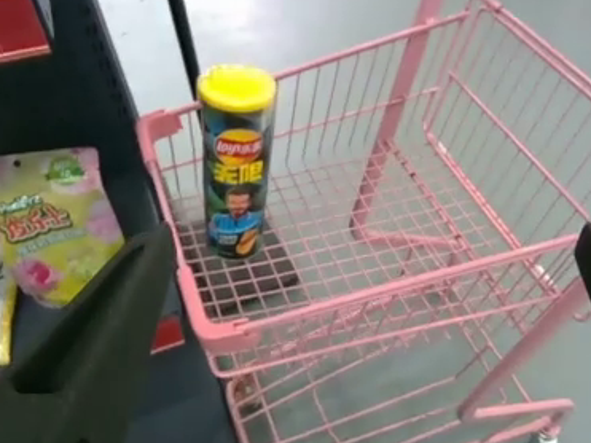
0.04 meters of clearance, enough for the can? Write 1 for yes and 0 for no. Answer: 0
